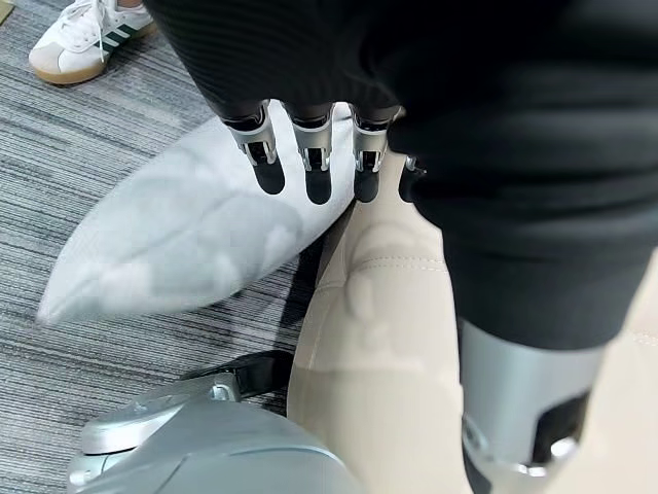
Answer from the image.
Depth estimate for the surface at (168,83), please.
Answer: The surface at (168,83) has a depth from the camera of 23.1 in.
Depth estimate for the surface at (25,354), please.
Answer: The surface at (25,354) has a depth from the camera of 19.7 in.
Depth estimate for the surface at (115,361), please.
Answer: The surface at (115,361) has a depth from the camera of 21.2 in.
Depth estimate for the surface at (8,143), please.
Answer: The surface at (8,143) has a depth from the camera of 20.5 in.
Depth estimate for the surface at (74,32), please.
Answer: The surface at (74,32) has a depth from the camera of 20.2 in.
Depth estimate for the surface at (11,332), please.
Answer: The surface at (11,332) has a depth from the camera of 19.5 in.
How far does the surface at (511,355) lie from the point of view of this shot?
Answer: The distance between the camera and the surface at (511,355) comes out to 2.4 in.
